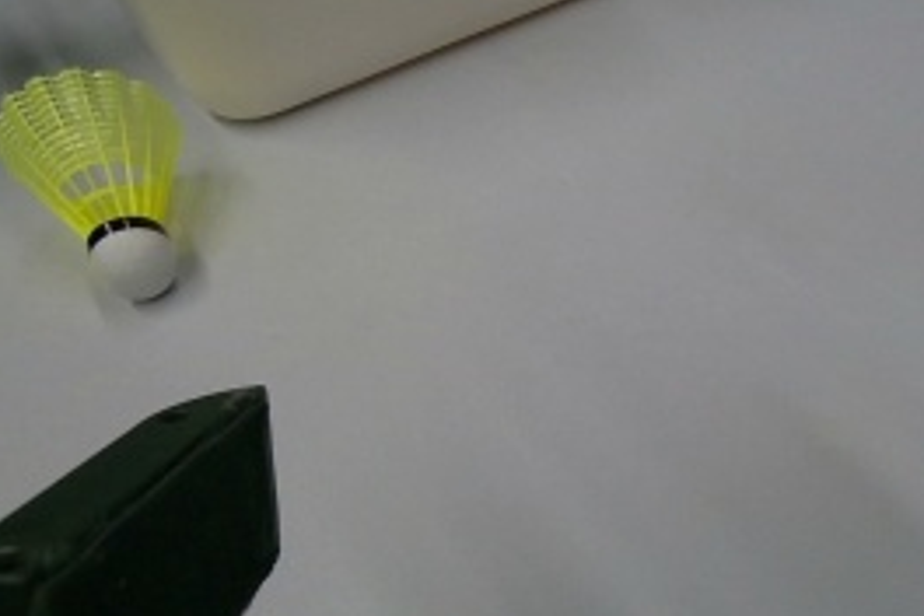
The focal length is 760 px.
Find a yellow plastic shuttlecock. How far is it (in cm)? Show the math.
Location: (89, 134)
Opposite edges: (61, 215), (172, 118)
Apparent span = sqrt((172 - 61)**2 + (215 - 118)**2) = 147 px
True span ~ 5.7 cm
Distance = focal length * true span / apparent span = 760 * 5.7 / 147 = 29.5 cm
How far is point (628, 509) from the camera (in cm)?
20.7
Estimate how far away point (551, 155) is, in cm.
32.0
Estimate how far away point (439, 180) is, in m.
0.31
